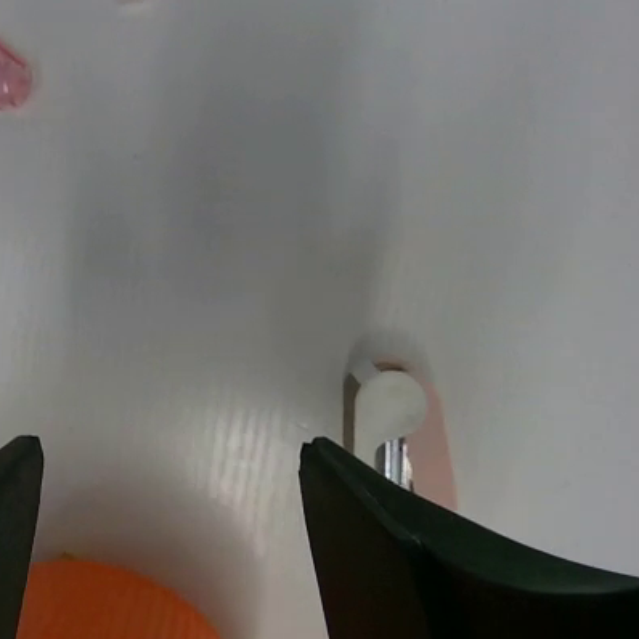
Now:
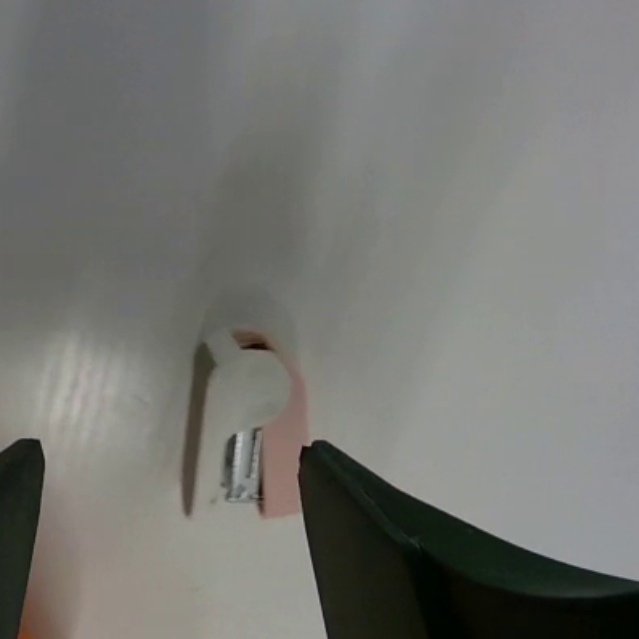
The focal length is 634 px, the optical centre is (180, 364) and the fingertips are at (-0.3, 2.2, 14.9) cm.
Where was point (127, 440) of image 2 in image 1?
[293, 462]
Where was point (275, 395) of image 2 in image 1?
[413, 409]
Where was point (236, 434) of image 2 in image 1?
[385, 443]
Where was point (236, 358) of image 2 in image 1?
[375, 379]
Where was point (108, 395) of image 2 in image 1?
[274, 425]
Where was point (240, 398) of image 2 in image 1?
[382, 413]
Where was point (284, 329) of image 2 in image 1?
[417, 356]
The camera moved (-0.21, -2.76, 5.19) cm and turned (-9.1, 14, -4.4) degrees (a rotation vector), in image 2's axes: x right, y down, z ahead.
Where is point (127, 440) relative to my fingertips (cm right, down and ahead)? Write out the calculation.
Match in image 1: (293, 462)
Lens distortion: small
Corrected for the turn = (293, 462) rotated by (9.1, -14, 4.4) degrees = (132, 362)
Parallax in y = 362 − 440 = -78 px
Pixels from centre = 362 − 364 = -2 px
Depth = (focal length × move down − pixels from centre × move ahead) ÷ parallax = (634 × (-2.76) − (-2) × 5.19) ÷ (-78) = (-1749.84 − (-10.38)) ÷ (-78) = -1739.46 ÷ (-78) = 22.3 cm
Right of the camera = (x − centre x) × depth ÷ focal length = (127 − 180) × 22.3 ÷ 634 = -1.9 cm
Down from the camera = (y − centre y) × depth ÷ focal length = (440 − 364) × 22.3 ÷ 634 = 2.7 cm
From the fingertips = (right, down, depth) − fingertips = (-1.9, 2.7, 22.3) − (-0.3, 2.2, 14.9) = (-1.6, 0.5, 7.4) cm
Between the fingers? no
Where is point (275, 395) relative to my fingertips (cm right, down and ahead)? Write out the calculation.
Match in image 1: (413, 409)
Lens distortion: small
Corrected for the turn = (413, 409) rotated by (9.1, -14, 4.4) degrees = (248, 319)
Parallax in y = 319 − 395 = -76 px
Pixels from centre = 319 − 364 = -45 px
Depth = (focal length × move down − pixels from centre × move ahead) ÷ parallax = (634 × (-2.76) − (-45) × 5.19) ÷ (-76) = (-1749.84 − (-233.55)) ÷ (-76) = -1516.29 ÷ (-76) = 20.0 cm
Right of the camera = (x − centre x) × depth ÷ focal length = (275 − 180) × 20.0 ÷ 634 = 3.0 cm
Down from the camera = (y − centre y) × depth ÷ focal length = (395 − 364) × 20.0 ÷ 634 = 1.0 cm
From the fingertips = (right, down, depth) − fingertips = (3.0, 1.0, 20.0) − (-0.3, 2.2, 14.9) = (3.3, -1.2, 5.1) cm
Between the fingers? no
